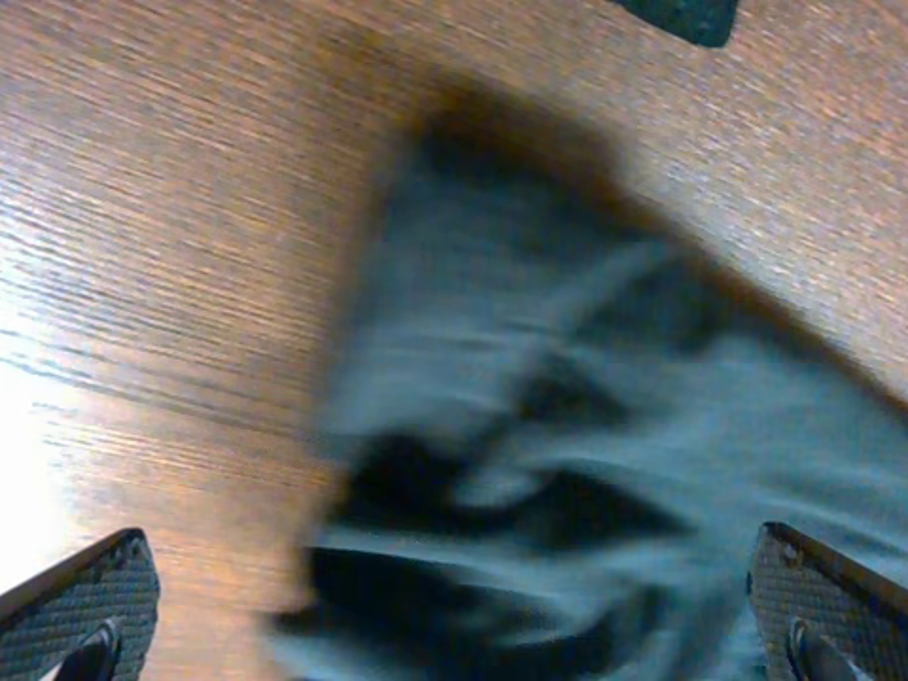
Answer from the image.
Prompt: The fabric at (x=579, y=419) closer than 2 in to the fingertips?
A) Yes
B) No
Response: B

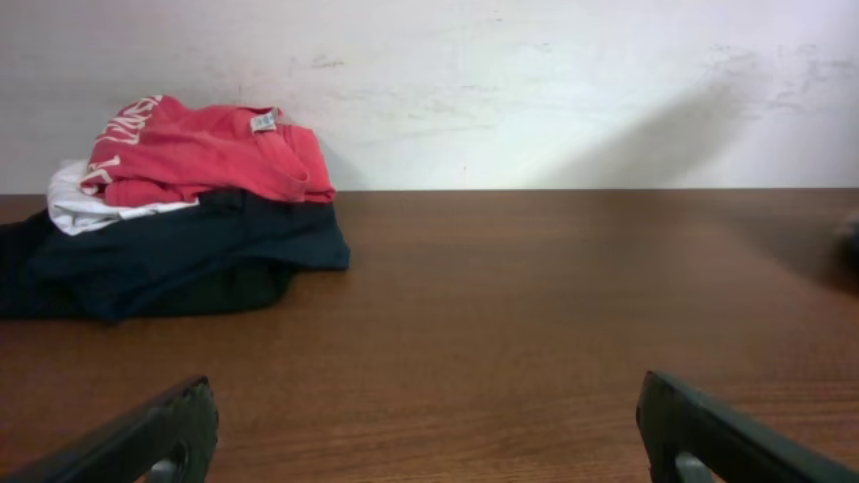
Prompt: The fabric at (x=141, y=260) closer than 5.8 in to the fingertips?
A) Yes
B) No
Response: B

